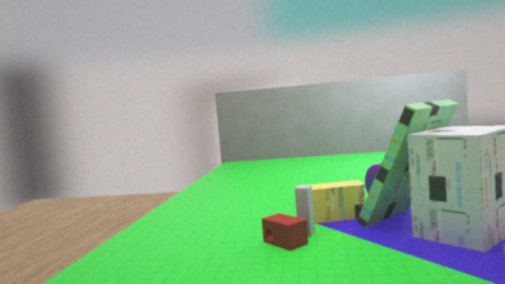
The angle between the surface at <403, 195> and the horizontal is 63°.
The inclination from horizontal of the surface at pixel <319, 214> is 90°.
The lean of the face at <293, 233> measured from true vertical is 1°.
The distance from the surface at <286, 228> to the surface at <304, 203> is 7 centimetres.
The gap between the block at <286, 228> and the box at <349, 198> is 8 centimetres.
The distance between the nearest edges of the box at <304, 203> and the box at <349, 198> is 5 centimetres.
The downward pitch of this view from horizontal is 5°.
